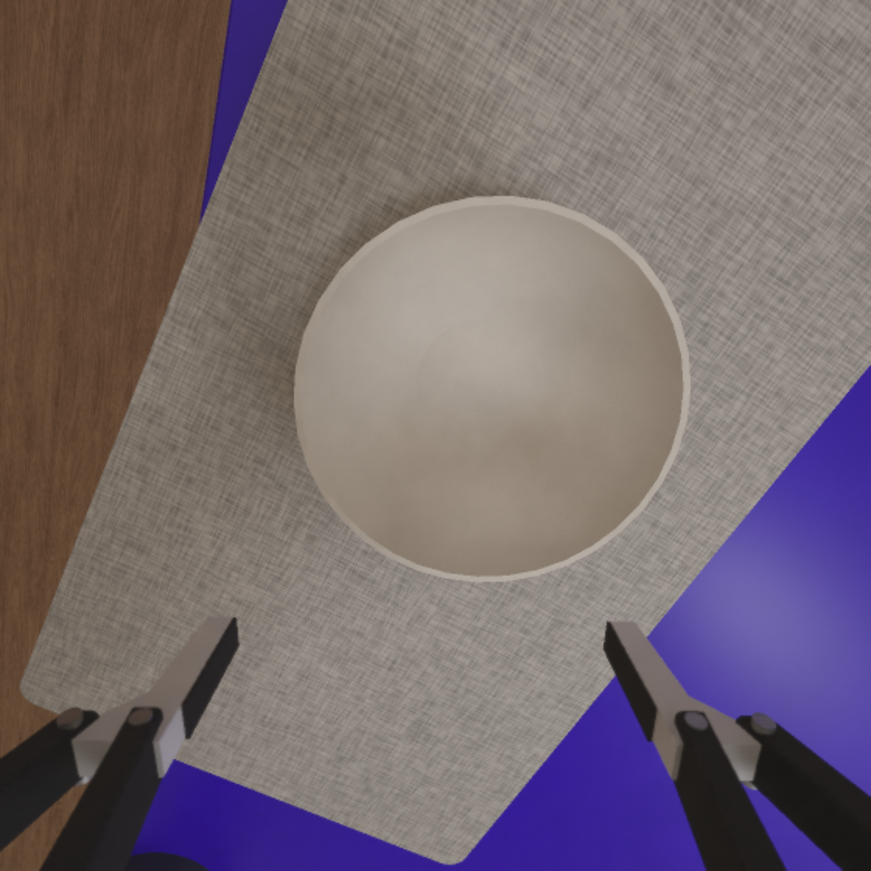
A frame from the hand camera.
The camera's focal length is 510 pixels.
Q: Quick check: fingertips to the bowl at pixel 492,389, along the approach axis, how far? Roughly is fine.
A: 13cm
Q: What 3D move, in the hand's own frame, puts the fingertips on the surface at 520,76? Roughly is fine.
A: 4cm right, then 19cm up, then 13cm forward
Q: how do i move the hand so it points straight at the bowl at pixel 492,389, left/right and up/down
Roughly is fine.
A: 3cm right, then 5cm up
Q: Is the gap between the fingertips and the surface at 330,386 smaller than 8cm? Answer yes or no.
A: No
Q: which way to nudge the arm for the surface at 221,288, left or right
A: Left
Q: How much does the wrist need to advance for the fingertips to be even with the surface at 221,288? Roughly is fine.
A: 14cm
